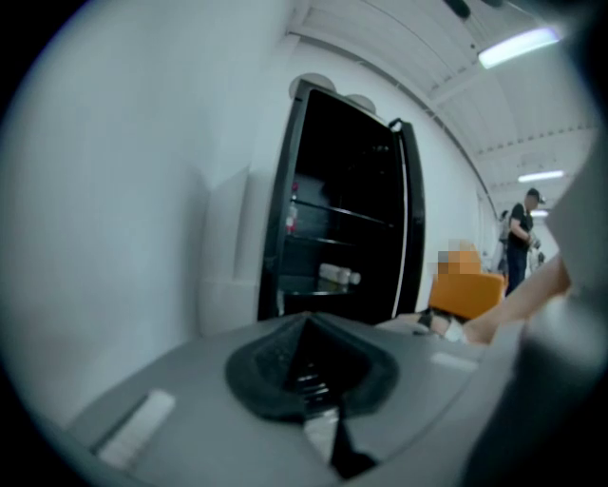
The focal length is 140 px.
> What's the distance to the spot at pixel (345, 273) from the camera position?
Roughly 19.2 in.
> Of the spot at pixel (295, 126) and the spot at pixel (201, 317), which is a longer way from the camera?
The spot at pixel (201, 317) is further away.
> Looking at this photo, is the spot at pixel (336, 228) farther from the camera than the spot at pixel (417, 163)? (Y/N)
Y.
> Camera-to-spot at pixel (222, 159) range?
The depth is 21.4 in.
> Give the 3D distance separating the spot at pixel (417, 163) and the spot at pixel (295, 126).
Roughly 14.4 in.
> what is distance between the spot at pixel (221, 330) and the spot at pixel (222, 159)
Somewhere around 30.3 in.
